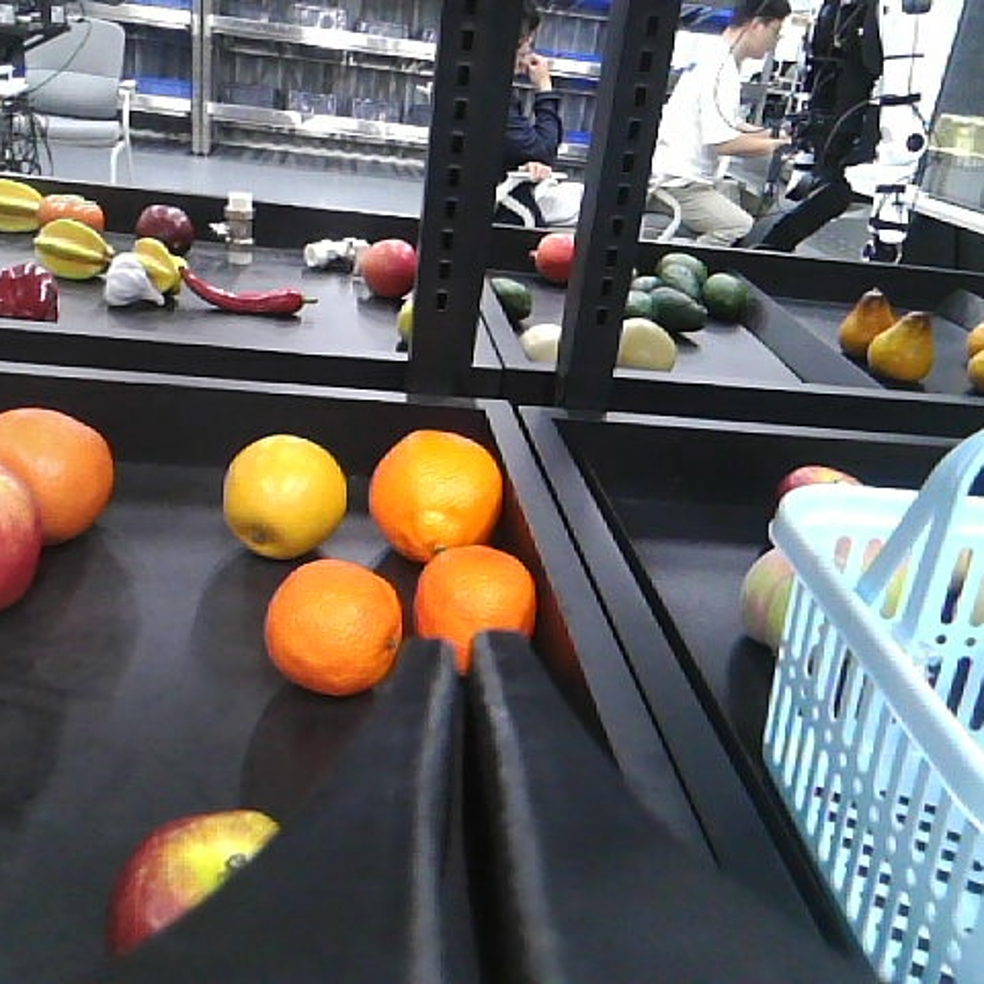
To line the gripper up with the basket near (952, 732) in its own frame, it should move 6.5 in right and 5.5 in down.
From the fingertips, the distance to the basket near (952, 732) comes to 11.0 in.
